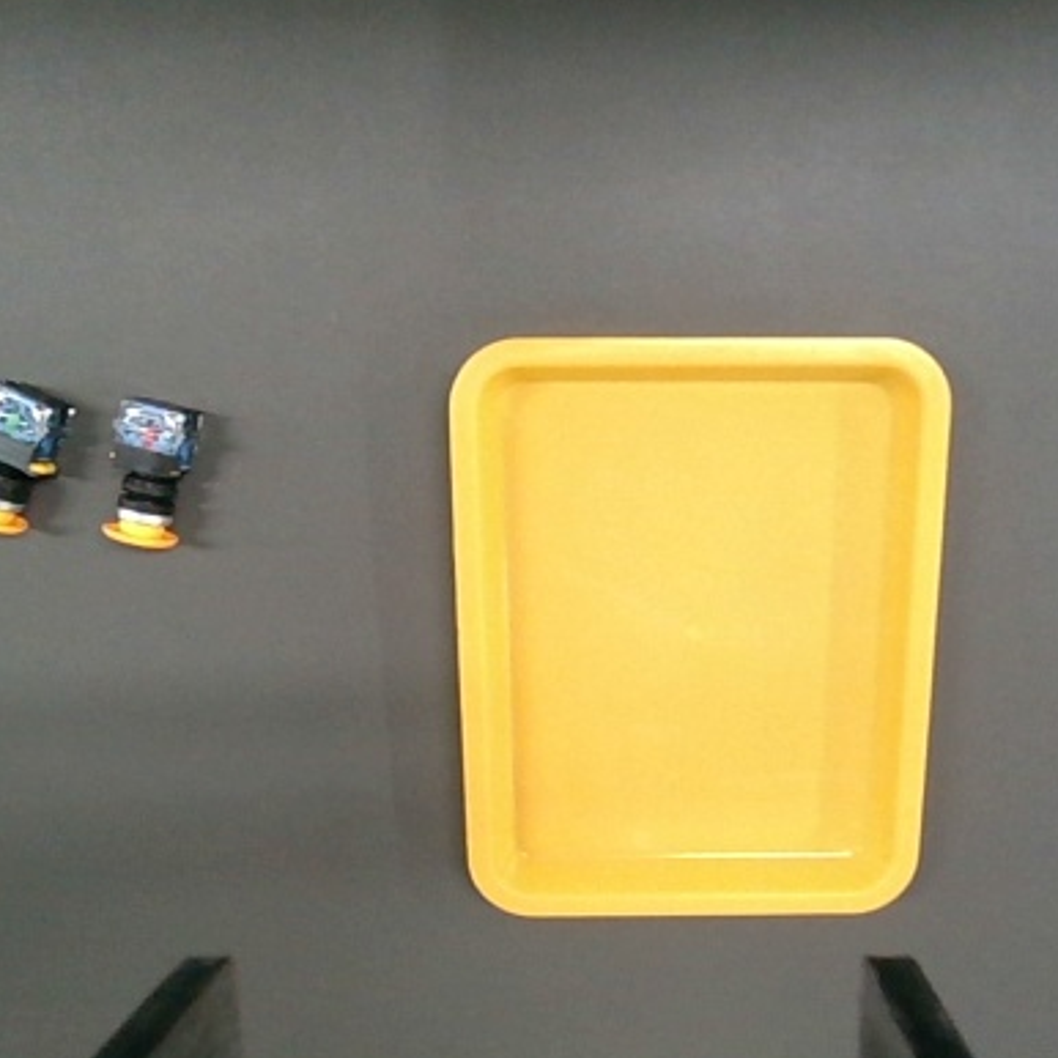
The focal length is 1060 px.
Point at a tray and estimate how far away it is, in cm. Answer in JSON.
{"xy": [697, 522], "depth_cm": 60.3}
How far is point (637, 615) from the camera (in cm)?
61.6
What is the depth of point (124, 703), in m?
0.63
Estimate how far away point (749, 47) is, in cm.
54.4
